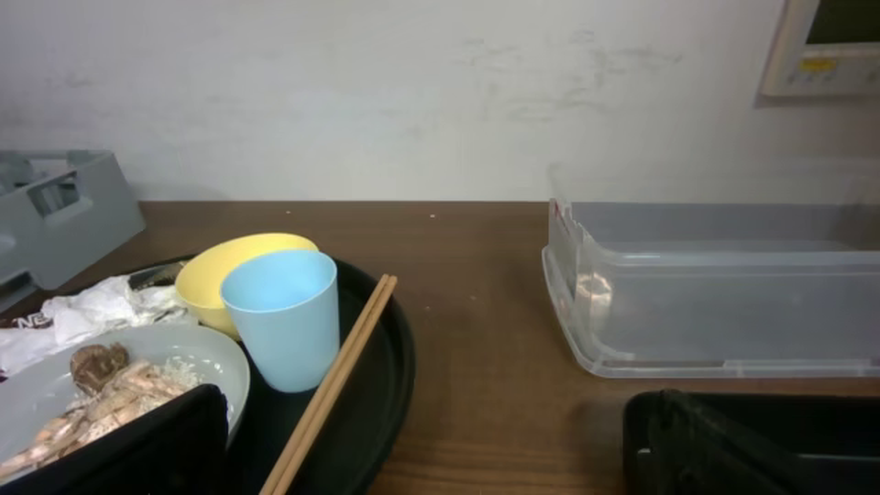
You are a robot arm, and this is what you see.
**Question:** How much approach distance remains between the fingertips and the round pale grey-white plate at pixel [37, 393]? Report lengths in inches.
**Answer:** Approximately 6.8 in

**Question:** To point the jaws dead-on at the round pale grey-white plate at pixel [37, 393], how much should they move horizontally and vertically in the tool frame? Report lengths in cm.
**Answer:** Left by 28.9 cm, then down by 15.9 cm

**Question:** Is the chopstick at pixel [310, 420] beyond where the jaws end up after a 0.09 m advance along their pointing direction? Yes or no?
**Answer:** Yes

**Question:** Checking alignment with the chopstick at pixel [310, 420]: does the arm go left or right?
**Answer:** Left

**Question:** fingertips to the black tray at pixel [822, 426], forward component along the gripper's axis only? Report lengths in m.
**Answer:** Approximately 0.119 m

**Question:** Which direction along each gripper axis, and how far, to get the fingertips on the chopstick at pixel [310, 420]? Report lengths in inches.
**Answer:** Left by 3.2 in, then down by 5.8 in, then forward by 5.5 in

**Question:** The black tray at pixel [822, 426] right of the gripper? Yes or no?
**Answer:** Yes

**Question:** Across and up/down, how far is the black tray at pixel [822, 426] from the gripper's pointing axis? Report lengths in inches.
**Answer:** Right by 8.8 in, then down by 5.1 in

